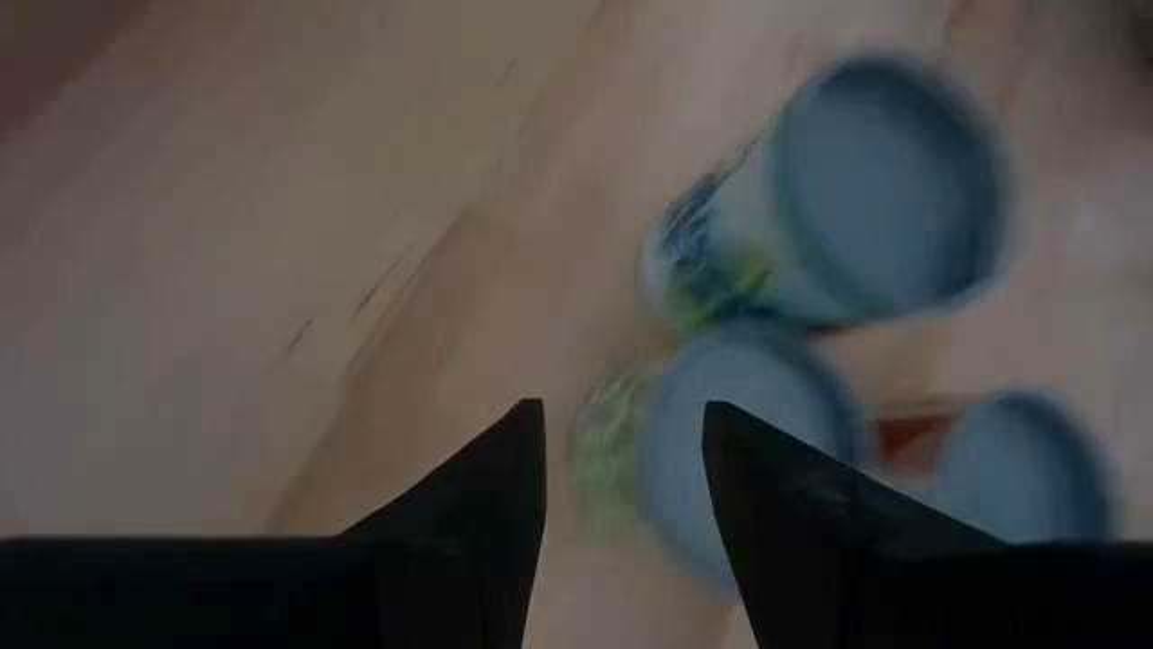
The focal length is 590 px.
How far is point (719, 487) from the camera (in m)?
0.096
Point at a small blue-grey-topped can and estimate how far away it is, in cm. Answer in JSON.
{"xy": [842, 231], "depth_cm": 13.4}
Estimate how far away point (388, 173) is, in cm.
18.5
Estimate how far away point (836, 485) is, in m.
0.071
